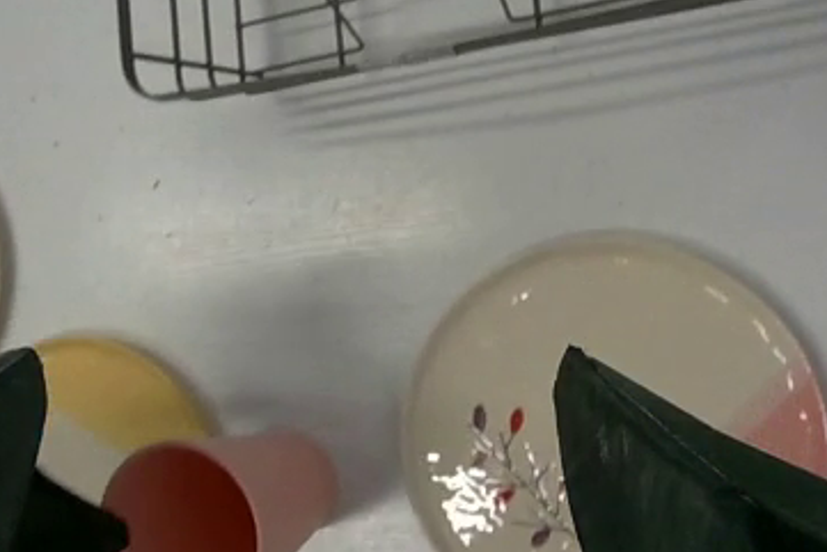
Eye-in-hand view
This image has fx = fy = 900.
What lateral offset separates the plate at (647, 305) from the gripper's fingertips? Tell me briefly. Something like 6.5 inches to the right.
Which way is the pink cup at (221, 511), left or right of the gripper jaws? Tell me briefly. Confirmed: left.
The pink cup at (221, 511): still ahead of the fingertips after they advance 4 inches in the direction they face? Yes
